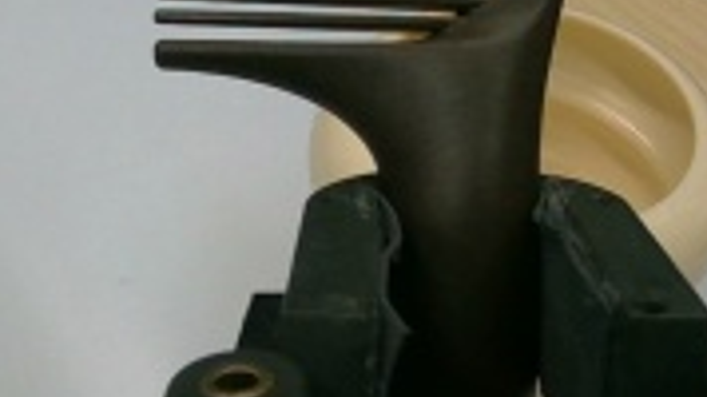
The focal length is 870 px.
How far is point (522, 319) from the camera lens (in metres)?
0.10

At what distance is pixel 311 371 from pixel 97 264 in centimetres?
23.5

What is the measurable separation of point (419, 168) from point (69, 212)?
240 mm

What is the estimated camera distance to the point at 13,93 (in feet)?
1.16

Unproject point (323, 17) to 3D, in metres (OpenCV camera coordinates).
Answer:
(-0.003, -0.021, 0.099)

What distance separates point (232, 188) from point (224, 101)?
0.05m

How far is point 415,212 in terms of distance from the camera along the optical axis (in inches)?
3.80

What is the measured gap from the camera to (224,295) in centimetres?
28.6

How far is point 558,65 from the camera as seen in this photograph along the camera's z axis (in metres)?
0.24

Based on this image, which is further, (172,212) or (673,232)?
(172,212)

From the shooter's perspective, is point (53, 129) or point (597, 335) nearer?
point (597, 335)

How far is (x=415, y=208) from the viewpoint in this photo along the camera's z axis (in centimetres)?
9.7

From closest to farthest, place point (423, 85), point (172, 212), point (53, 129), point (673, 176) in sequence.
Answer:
point (423, 85) → point (673, 176) → point (172, 212) → point (53, 129)

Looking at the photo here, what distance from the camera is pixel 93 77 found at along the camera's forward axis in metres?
0.36

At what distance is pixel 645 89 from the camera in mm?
225

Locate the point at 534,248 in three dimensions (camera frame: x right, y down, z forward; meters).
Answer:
(0.021, 0.006, 0.097)

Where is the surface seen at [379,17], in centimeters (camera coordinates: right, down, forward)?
(0.3, -2.1, 9.9)

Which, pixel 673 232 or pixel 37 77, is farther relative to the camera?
pixel 37 77

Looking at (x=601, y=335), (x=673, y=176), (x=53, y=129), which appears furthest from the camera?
(x=53, y=129)

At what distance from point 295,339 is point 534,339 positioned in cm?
3.3

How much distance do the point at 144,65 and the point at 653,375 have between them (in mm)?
320

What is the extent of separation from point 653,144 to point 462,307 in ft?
0.50

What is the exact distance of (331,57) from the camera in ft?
0.32
